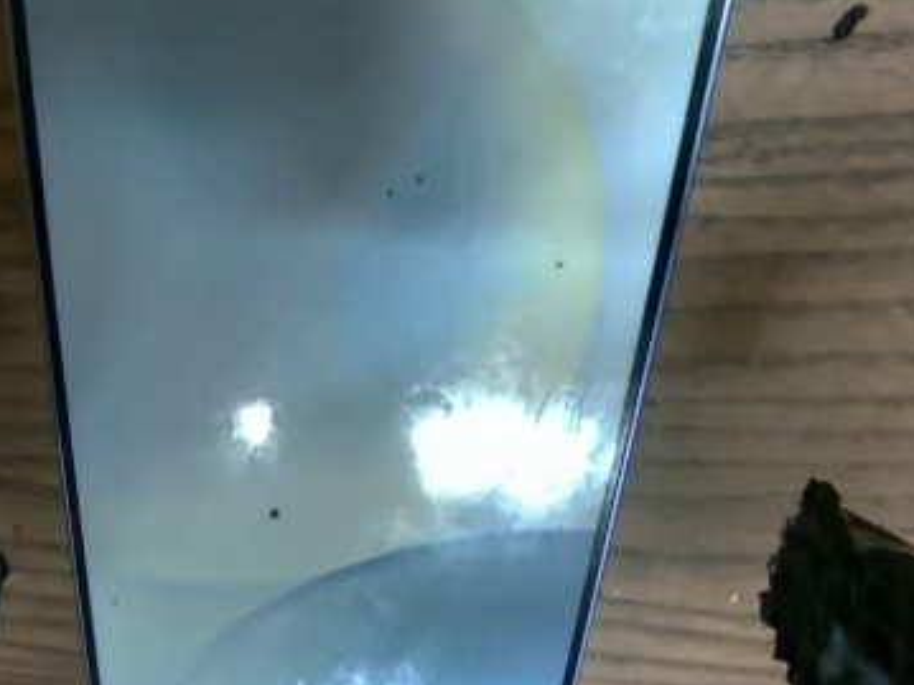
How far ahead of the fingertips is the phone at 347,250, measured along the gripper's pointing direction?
Looks like 16 mm.
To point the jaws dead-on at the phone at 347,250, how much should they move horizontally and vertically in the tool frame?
Move 5 mm left and 30 mm up.
